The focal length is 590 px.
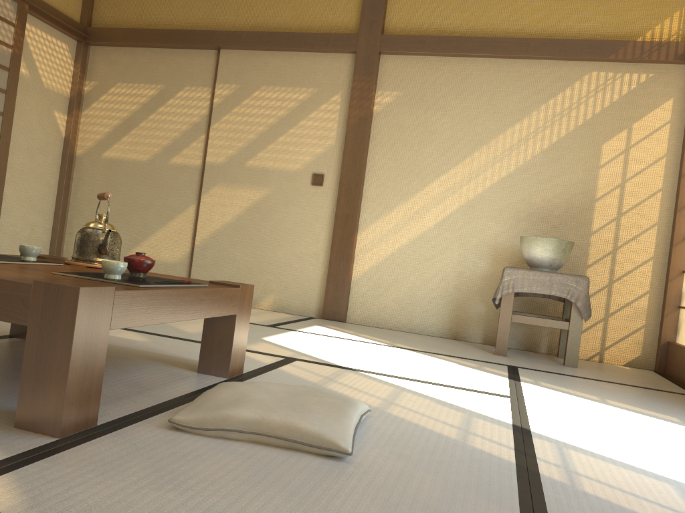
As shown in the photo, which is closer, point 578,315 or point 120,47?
point 578,315

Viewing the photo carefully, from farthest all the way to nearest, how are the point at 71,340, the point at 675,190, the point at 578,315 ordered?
the point at 675,190 → the point at 578,315 → the point at 71,340

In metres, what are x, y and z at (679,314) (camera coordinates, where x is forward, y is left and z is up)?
(4.17, -2.37, -0.41)

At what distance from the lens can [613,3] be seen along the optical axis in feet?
14.6

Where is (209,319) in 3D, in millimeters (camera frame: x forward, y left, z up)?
(2226, 498, -237)

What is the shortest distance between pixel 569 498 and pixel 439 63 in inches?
157

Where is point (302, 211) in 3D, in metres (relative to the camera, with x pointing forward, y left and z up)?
(5.01, 0.34, 0.38)

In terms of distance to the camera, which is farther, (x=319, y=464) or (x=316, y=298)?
(x=316, y=298)

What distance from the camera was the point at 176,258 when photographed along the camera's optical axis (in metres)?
5.32

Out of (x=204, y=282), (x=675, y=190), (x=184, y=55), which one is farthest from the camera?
(x=184, y=55)

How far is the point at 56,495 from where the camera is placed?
3.50ft

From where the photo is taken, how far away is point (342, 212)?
4.84 meters

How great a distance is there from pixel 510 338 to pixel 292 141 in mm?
2407

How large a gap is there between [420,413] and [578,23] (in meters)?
3.70

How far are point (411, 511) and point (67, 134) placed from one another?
539cm

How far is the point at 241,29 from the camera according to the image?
522 cm

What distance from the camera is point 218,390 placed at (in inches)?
65.9

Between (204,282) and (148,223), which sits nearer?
(204,282)

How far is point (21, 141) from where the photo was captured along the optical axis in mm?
5085

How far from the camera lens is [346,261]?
15.8 feet

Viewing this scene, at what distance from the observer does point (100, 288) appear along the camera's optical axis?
143 centimetres

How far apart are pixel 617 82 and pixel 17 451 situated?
14.8 ft

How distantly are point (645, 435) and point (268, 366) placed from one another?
1478 millimetres
